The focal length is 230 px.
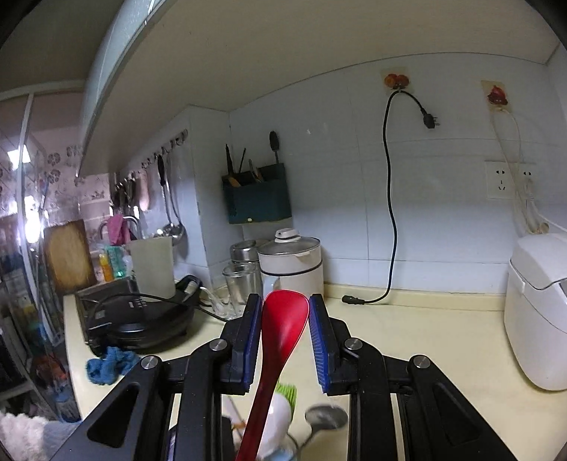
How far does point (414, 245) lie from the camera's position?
1.688ft

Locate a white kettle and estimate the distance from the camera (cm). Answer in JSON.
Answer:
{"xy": [292, 261], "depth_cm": 53.8}

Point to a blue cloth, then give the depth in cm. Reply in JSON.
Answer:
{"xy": [109, 366], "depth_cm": 31.7}

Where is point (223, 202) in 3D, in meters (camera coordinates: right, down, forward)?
(-0.204, -0.095, 0.765)

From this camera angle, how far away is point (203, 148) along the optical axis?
70.7 cm

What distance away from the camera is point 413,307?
522 mm

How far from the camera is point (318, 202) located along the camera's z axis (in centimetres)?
65.3

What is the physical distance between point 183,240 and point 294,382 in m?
0.621

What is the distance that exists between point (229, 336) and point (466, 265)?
1.953 feet

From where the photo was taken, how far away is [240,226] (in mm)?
820

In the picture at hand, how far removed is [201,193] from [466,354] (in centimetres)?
82.0

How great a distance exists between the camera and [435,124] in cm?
42.6

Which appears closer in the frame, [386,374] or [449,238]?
[386,374]

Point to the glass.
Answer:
[286,440]

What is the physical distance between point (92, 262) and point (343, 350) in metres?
1.542

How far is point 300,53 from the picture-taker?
45.2 cm

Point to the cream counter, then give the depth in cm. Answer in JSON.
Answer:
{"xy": [435, 347], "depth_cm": 34.4}

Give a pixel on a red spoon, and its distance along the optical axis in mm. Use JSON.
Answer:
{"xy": [282, 332], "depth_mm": 108}

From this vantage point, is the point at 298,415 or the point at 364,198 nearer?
the point at 298,415

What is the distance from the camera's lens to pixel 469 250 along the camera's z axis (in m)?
0.429

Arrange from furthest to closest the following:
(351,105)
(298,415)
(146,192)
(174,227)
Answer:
(146,192) → (174,227) → (351,105) → (298,415)

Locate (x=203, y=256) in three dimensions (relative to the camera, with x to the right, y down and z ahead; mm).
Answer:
(-259, 82, 718)

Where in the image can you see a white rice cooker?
(544,310)
